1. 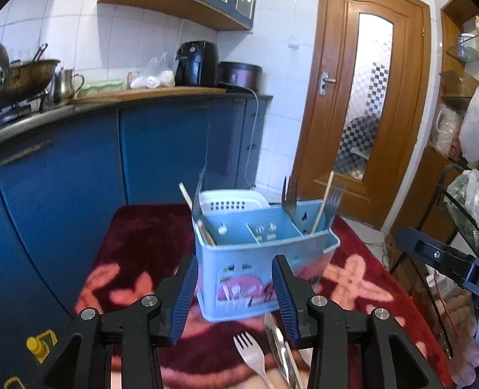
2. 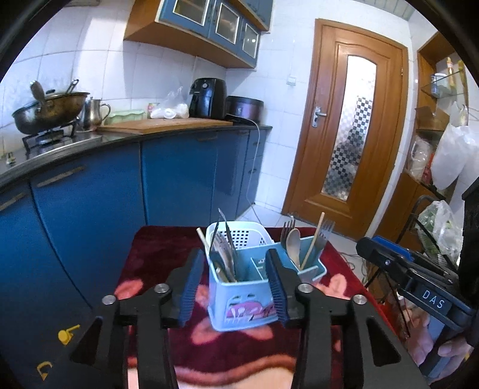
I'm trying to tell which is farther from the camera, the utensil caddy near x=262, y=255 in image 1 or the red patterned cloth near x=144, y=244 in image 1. The red patterned cloth
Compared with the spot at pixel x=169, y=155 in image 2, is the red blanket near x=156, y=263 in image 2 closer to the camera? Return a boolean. True
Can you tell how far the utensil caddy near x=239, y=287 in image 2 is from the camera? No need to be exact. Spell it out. Twenty centimetres
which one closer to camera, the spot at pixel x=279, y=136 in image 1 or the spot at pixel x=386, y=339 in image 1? The spot at pixel x=386, y=339 in image 1
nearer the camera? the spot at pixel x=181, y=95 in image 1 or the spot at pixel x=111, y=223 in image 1 The spot at pixel x=111, y=223 in image 1
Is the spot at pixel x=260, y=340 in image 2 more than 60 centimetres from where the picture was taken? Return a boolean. False
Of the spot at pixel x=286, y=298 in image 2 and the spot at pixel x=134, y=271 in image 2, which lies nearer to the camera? The spot at pixel x=286, y=298 in image 2
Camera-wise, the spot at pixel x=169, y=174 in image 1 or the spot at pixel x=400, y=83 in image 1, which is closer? The spot at pixel x=169, y=174 in image 1
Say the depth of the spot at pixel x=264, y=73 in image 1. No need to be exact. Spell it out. One hundred forty-three centimetres
